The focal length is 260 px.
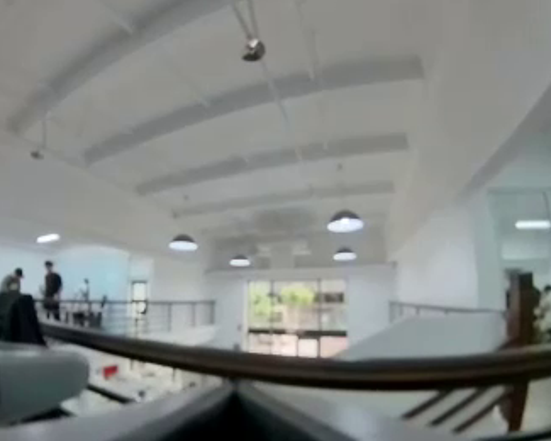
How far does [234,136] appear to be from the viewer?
12.420 feet

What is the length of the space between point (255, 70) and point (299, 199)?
109.65 inches

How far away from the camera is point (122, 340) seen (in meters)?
0.671

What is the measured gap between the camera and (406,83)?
2.793 metres

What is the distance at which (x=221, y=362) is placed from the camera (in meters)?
0.566

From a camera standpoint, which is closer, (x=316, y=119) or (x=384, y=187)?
(x=316, y=119)

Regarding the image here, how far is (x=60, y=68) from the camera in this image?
6.808ft

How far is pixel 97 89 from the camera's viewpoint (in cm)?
250.9

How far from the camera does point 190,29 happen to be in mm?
2112

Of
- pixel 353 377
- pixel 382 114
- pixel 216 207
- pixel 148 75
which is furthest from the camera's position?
pixel 216 207

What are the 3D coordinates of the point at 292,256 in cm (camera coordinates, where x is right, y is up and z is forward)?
(39.3, -81.2, 573.9)

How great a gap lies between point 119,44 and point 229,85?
4.336 ft

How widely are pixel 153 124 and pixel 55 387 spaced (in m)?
3.984

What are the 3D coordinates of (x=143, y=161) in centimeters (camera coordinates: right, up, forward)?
(-228.4, 109.7, 412.6)

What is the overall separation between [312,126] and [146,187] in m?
3.321

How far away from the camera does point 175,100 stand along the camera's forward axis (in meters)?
3.053

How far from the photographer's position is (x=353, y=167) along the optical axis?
14.251 ft

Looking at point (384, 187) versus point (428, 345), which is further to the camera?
point (384, 187)

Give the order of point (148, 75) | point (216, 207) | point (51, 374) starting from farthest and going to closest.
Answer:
point (216, 207) → point (148, 75) → point (51, 374)

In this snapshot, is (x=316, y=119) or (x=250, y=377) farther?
(x=316, y=119)

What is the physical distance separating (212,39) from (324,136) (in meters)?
2.095

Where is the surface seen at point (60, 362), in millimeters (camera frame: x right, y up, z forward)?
(-95, -61, 77)

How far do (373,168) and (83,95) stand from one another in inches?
173.30
